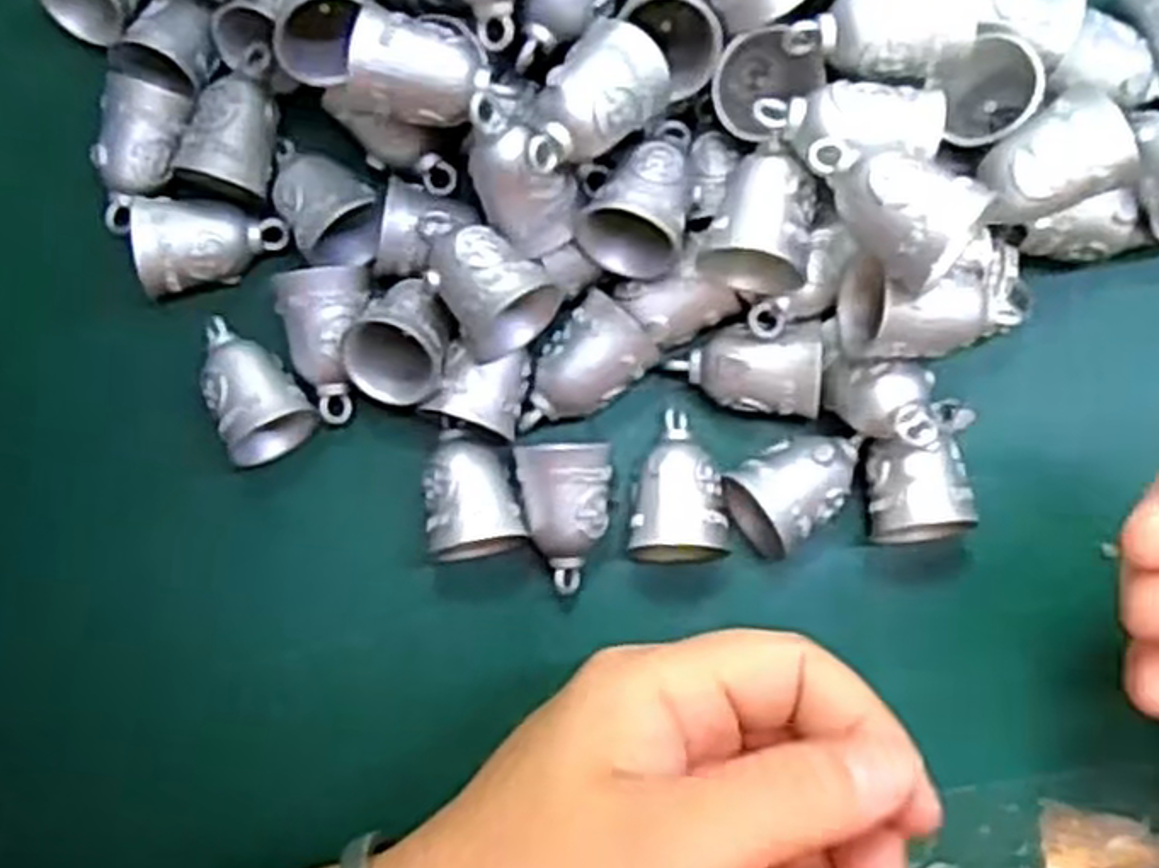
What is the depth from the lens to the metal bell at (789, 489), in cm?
28.4
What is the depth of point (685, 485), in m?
0.280
